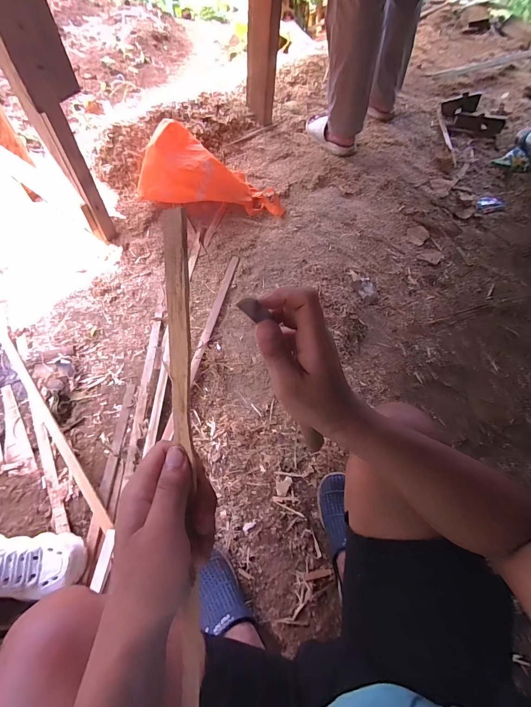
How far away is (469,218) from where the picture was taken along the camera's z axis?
118.3 centimetres

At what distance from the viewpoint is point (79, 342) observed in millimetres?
903

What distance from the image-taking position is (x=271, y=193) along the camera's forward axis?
4.039 ft

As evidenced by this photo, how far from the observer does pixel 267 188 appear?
4.068 feet

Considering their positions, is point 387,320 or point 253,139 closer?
point 387,320

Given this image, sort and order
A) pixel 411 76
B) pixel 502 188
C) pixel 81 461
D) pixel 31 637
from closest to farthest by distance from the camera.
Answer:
pixel 31 637 < pixel 81 461 < pixel 502 188 < pixel 411 76

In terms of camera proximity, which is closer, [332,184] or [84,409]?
[84,409]

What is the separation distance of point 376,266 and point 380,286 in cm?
8.1

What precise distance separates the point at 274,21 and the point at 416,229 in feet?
2.882

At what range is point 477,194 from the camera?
1250 millimetres

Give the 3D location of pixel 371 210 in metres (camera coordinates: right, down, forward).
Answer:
(0.400, -0.538, 1.212)

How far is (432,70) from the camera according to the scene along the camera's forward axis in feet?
5.519

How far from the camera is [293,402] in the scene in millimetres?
256

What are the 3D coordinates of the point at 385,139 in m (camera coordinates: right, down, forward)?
(0.524, -0.939, 1.408)

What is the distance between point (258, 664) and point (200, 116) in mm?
1602

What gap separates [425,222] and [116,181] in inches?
43.35

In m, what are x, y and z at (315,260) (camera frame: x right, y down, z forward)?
(0.168, -0.311, 1.074)

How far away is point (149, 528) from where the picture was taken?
0.662 ft

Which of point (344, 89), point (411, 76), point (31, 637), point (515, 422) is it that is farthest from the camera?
point (411, 76)

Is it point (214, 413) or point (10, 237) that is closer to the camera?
point (214, 413)

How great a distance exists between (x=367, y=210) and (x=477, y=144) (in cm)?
68.3

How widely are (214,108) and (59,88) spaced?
2.475 ft

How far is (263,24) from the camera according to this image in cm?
112.5
